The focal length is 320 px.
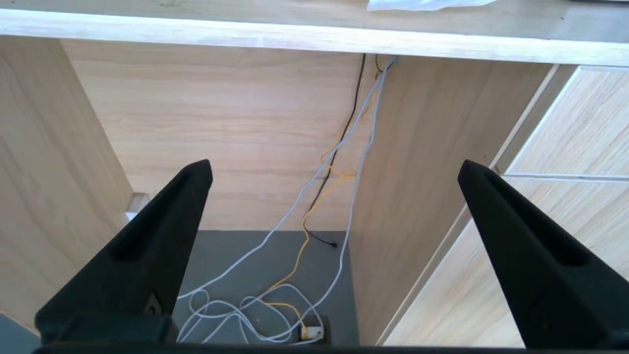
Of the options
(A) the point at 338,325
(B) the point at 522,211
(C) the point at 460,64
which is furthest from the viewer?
(A) the point at 338,325

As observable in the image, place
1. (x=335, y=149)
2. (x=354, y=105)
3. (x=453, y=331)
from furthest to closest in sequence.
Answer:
(x=335, y=149) → (x=354, y=105) → (x=453, y=331)

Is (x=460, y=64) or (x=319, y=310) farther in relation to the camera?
(x=319, y=310)

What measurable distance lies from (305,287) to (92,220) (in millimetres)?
660

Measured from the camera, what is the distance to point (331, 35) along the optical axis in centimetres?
25.9

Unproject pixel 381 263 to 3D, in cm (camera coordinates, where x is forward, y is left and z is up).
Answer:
(79.4, -17.2, -18.5)

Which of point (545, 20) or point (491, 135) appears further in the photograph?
point (491, 135)

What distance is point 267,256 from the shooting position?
116.8 cm

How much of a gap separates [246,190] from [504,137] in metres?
0.846

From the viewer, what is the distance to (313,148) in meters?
0.950

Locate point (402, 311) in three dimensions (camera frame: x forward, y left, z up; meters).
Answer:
(0.653, -0.183, -0.248)

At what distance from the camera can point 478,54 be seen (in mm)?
277

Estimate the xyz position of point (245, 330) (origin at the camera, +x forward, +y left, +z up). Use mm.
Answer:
(1028, 206, -450)

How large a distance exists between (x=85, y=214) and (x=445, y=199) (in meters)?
0.858

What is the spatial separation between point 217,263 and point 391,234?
67.6 cm

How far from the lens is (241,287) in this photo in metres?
1.102

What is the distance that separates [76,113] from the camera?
0.789m

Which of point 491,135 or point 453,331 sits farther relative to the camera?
point 453,331

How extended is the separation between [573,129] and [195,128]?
82.8 centimetres

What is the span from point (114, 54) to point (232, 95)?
27.5 centimetres

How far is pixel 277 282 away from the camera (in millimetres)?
1115

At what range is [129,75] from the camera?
0.786 meters

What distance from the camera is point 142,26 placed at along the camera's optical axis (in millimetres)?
251
